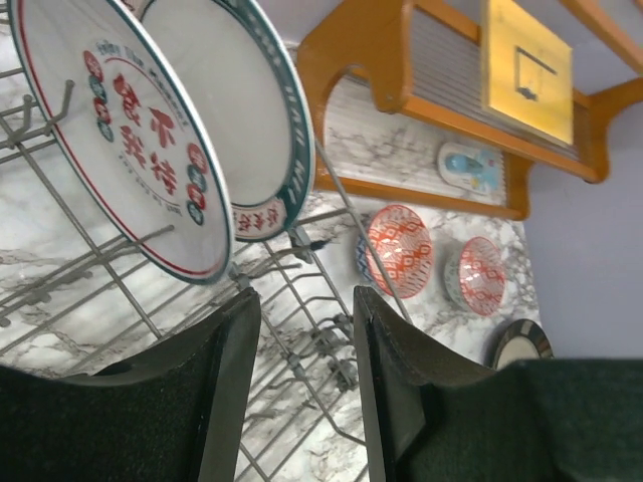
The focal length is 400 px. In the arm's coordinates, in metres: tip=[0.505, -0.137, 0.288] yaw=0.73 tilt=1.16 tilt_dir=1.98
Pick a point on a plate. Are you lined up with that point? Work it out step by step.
Plate: at (133, 138)
Going straight down, the gripper lands at: (144, 309)
Offset right in the picture ≈ -0.044 m
Offset up in the picture ≈ 0.102 m
Picture right, in the arm's axes = (cos(yaw), sin(yaw)) = (cos(0.73), sin(0.73)) = (0.745, 0.667)
Picture up, in the arm's axes = (-sin(yaw), cos(yaw)) = (-0.667, 0.745)
Move = offset right × picture right + offset up × picture up = -0.044 × (0.745, 0.667) + 0.102 × (-0.667, 0.745) = (-0.101, 0.047) m
Target = tip + move = (0.505, -0.137) + (-0.101, 0.047) = (0.404, -0.090) m
Distance to move = √((-0.101)² + 0.047²) = 0.111 m
Lined up (within 0.02 m)? 0.111 ≥ 0.02, so no
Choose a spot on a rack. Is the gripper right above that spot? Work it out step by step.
Rack: at (304, 369)
Going straight down, the gripper lands at: (144, 309)
Offset right in the picture ≈ 0.176 m
Offset up in the picture ≈ -0.065 m
Picture right, in the arm's axes = (cos(yaw), sin(yaw)) = (cos(0.73), sin(0.73)) = (0.745, 0.667)
Picture up, in the arm's axes = (-sin(yaw), cos(yaw)) = (-0.667, 0.745)
Move = offset right × picture right + offset up × picture up = 0.176 × (0.745, 0.667) + (-0.065) × (-0.667, 0.745) = (0.174, 0.069) m
Target = tip + move = (0.505, -0.137) + (0.174, 0.069) = (0.679, -0.068) m
Distance to move = √(0.174² + 0.069²) = 0.187 m
Lined up (within 0.02 m)? 0.187 ≥ 0.02, so no
